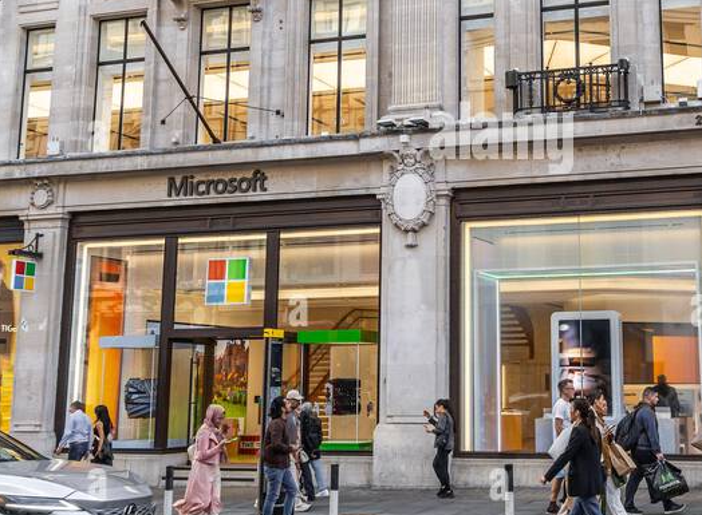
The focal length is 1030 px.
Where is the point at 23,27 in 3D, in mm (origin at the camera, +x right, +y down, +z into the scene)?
(-7835, -5633, 26138)

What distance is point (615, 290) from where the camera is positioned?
19115mm

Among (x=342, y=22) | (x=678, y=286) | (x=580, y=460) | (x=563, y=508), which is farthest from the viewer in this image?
(x=342, y=22)

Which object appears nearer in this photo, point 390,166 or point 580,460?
point 580,460

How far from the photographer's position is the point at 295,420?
15.5 meters

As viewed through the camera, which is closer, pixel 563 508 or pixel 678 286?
pixel 563 508

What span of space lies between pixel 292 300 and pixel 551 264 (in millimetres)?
5733

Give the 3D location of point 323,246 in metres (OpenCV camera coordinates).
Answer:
(-0.53, -0.24, 22.20)

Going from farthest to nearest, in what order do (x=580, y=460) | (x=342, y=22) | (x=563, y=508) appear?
1. (x=342, y=22)
2. (x=563, y=508)
3. (x=580, y=460)

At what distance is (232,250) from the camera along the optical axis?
75.8 ft

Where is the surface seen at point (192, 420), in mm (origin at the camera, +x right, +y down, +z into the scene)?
(-3354, 3521, 23362)

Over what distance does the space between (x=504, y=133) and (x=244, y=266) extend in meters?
6.59

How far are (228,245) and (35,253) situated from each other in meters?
4.48

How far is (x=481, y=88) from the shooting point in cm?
2095

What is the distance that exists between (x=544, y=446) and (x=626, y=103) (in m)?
6.69

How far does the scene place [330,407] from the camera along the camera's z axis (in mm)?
21645

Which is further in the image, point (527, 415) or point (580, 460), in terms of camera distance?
point (527, 415)

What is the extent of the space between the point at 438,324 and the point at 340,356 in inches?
100

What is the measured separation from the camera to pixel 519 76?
20.1 meters

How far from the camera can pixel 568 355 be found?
759 inches

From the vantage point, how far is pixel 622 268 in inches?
753

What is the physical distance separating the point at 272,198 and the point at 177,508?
30.5ft

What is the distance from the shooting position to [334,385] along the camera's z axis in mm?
21720
